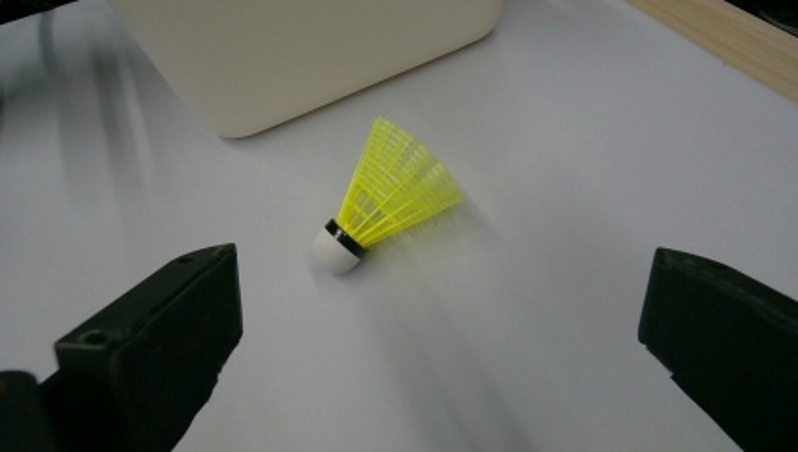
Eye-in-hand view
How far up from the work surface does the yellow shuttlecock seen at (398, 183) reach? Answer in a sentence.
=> It's 0.057 m tall.
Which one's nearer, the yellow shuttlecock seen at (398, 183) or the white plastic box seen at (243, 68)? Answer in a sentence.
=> I'd say the yellow shuttlecock.
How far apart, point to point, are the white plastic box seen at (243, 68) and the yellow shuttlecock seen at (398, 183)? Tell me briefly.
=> Best guess: 0.122 m.
